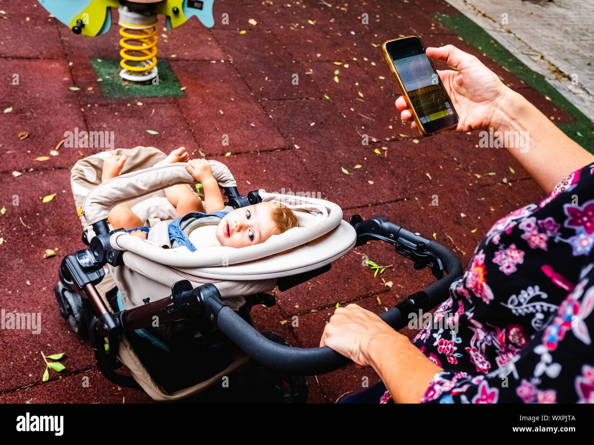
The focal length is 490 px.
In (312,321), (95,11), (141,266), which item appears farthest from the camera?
(95,11)

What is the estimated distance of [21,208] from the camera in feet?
10.4

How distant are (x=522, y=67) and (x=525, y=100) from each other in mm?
6008

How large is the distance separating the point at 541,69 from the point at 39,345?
7.16 metres

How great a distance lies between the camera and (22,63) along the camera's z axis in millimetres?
4365

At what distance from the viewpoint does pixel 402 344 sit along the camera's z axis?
1.19 m

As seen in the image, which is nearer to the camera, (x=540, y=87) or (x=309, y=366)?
(x=309, y=366)

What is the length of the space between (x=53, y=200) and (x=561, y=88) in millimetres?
6415

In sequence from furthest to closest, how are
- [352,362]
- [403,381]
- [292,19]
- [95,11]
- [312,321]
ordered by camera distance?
[292,19] → [95,11] → [312,321] → [352,362] → [403,381]

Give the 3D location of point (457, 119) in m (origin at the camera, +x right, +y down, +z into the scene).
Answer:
(0.62, -0.39, 1.90)

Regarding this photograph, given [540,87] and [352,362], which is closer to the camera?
[352,362]

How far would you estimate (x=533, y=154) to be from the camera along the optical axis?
1.56 meters

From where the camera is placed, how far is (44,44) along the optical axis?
4.70 metres

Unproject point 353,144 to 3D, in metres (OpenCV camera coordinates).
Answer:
(0.53, -0.73, 4.61)

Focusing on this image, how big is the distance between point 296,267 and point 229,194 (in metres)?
0.75

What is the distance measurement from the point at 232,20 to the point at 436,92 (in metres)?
4.72

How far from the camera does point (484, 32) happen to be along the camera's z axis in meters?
7.55

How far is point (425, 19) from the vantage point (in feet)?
24.2

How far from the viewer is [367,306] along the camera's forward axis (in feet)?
10.4

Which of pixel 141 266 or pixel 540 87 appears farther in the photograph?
pixel 540 87

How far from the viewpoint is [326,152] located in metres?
4.41

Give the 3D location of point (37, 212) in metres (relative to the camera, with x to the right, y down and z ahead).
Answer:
(-1.67, -0.06, 3.17)

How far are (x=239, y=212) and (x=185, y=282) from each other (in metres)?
0.53
